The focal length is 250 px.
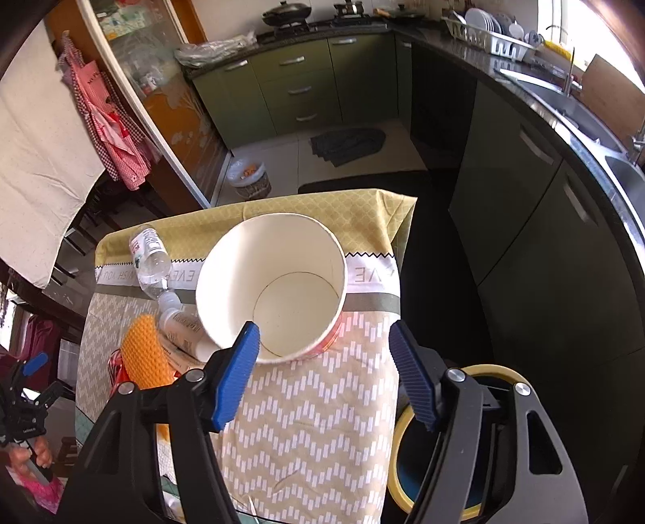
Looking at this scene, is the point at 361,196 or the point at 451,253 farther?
the point at 451,253

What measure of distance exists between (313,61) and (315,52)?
0.063 metres

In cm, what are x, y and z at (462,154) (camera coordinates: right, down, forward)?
(53.5, -41.9, 75.4)

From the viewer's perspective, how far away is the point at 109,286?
379mm

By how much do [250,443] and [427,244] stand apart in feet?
3.278

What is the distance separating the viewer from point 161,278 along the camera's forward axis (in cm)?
33.7

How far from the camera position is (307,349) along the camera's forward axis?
0.164 m

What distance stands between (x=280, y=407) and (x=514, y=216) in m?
0.712

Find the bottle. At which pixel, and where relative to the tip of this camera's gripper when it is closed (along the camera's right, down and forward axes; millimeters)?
(151, 258), offset (-253, -48, 182)

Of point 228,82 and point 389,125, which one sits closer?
point 228,82

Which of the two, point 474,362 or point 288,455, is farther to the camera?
point 474,362

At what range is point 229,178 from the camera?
1288 mm

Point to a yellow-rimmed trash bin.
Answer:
(418,449)

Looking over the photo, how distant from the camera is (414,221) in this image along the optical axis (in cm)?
108.5

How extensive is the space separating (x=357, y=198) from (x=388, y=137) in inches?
57.74

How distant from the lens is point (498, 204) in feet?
1.983

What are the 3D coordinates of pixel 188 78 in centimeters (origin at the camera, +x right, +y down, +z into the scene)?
(-81.7, -116.8, 105.5)

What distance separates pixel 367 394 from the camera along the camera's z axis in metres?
0.228

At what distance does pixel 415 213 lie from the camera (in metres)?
1.105
